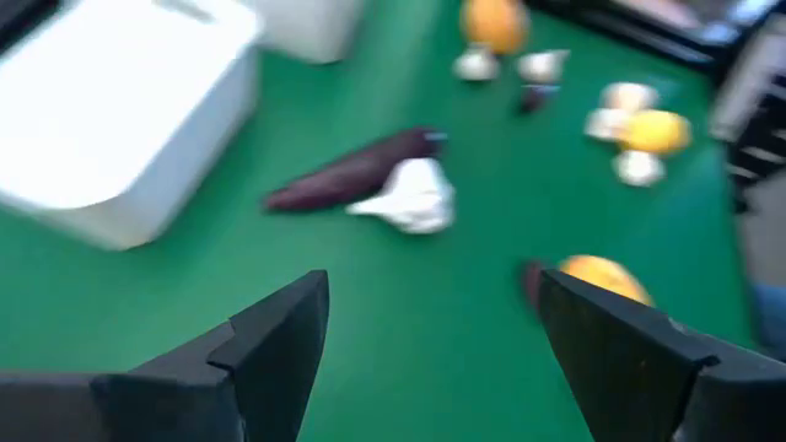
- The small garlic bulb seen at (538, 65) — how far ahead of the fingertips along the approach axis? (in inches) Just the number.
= 15.6
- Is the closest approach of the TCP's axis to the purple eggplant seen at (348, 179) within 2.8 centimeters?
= Nope
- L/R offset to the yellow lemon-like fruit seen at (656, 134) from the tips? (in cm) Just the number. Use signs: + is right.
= +26.2
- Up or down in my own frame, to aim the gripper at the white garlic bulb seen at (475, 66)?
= up
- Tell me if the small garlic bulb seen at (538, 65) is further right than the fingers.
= Yep
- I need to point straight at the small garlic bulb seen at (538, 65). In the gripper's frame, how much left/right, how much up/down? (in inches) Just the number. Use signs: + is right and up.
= (+6.0, +2.9)
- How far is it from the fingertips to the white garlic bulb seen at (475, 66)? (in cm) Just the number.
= 37.9
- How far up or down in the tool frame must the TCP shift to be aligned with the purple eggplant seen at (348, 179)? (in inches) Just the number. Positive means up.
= -0.8
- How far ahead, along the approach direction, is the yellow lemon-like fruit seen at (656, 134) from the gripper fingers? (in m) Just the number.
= 0.327
